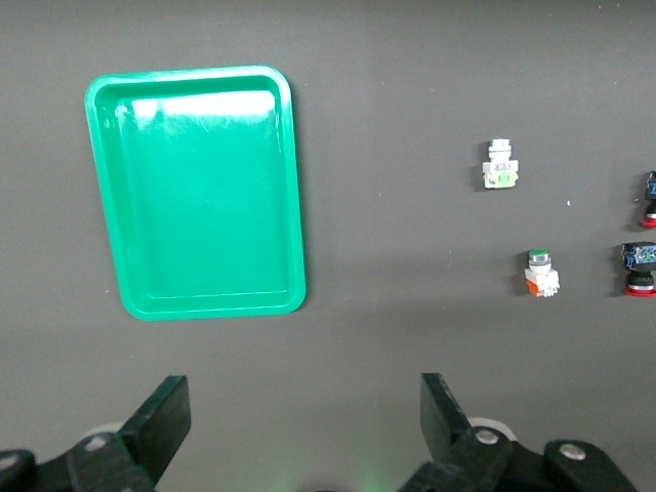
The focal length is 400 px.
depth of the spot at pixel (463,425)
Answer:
11.5 centimeters.
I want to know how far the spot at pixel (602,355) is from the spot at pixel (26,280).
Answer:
88.7 centimeters.
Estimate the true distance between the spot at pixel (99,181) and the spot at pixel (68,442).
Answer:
44.9 centimeters.
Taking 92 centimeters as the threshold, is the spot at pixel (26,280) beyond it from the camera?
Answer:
No.
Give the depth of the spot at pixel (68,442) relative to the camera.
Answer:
65.5 centimeters.
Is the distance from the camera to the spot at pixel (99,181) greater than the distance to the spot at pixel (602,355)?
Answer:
No.
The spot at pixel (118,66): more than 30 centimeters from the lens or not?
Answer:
Yes.
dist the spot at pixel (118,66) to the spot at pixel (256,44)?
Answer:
18.6 centimeters.
